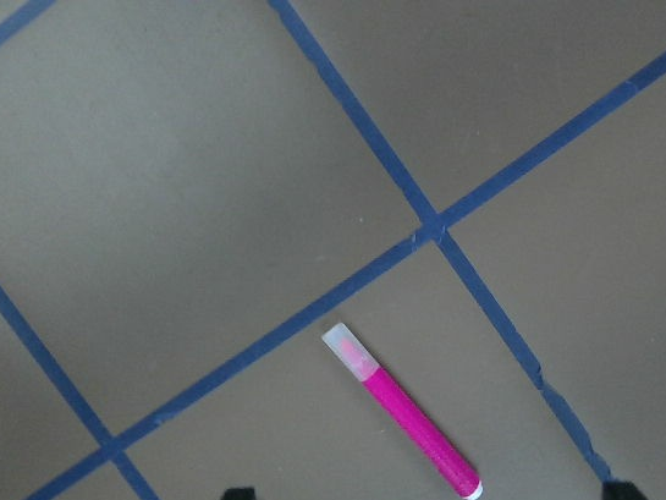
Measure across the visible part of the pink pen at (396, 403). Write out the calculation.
Real span: about 13.4 cm
Opposite edges: (332, 329), (478, 496)
Span in pixels = sqrt((478 - 332)^2 + (496 - 329)^2) = 222 px
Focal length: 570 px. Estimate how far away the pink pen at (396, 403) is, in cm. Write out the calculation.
Depth = focal length * real span / span in pixels = 570 * 13.4 / 222 = 34.4 cm
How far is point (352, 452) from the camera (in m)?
0.347
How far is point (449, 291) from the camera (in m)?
0.335
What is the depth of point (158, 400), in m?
0.347
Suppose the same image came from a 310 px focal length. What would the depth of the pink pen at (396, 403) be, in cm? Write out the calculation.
Depth = focal length * real span / span in pixels = 310 * 13.4 / 222 = 18.7 cm
